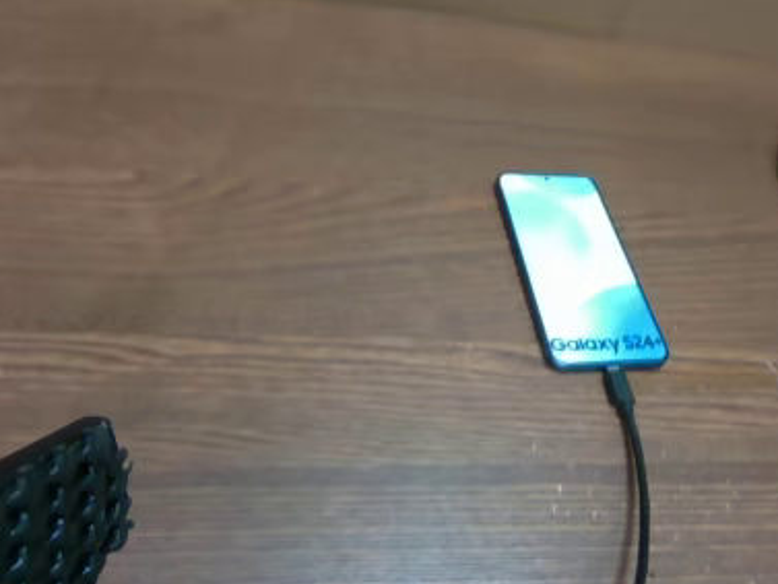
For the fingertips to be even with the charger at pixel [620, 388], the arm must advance 21.7 centimetres.
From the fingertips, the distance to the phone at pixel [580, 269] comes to 33.5 centimetres.
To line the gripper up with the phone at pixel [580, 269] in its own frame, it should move 8.4 centimetres to the right and 14.0 centimetres down.
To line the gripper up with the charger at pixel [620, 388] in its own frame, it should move 9.5 centimetres to the right and 17.1 centimetres down.
